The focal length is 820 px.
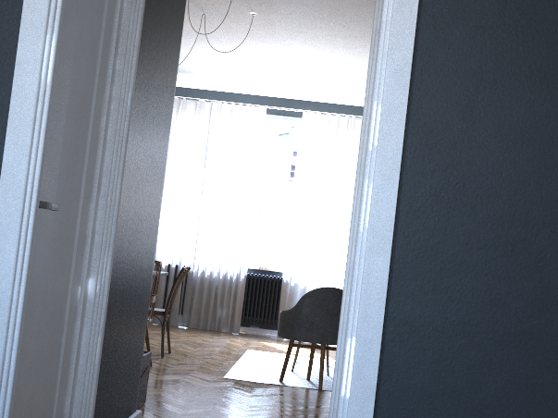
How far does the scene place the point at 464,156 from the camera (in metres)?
2.41

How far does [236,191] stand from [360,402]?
7.68 meters

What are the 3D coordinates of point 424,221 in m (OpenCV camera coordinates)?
(0.43, 0.04, 2.41)

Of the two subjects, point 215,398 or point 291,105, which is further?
point 291,105

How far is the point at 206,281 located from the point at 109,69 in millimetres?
6711

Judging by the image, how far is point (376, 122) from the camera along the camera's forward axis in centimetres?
242

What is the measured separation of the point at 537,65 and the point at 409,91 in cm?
39

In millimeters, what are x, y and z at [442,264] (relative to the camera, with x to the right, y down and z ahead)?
(482, 162, 2400)

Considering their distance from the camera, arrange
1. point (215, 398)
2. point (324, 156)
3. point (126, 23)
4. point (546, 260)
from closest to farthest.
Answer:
point (546, 260) < point (126, 23) < point (215, 398) < point (324, 156)

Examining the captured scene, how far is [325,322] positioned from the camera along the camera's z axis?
6424 millimetres

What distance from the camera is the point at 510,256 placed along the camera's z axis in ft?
7.84

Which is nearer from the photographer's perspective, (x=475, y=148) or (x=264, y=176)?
(x=475, y=148)

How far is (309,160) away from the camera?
9976 mm

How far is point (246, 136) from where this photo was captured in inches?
395

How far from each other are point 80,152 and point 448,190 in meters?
1.48

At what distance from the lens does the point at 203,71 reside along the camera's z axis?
9486mm

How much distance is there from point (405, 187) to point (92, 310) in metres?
1.56

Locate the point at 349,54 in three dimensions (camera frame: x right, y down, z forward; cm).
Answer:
(68, -149, 787)

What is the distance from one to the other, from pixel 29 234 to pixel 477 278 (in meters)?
1.34

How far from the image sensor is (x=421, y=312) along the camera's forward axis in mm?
2394

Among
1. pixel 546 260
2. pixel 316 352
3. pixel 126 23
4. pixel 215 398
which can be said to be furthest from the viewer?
pixel 316 352

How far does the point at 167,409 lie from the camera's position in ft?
16.5

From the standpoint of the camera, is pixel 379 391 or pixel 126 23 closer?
pixel 379 391
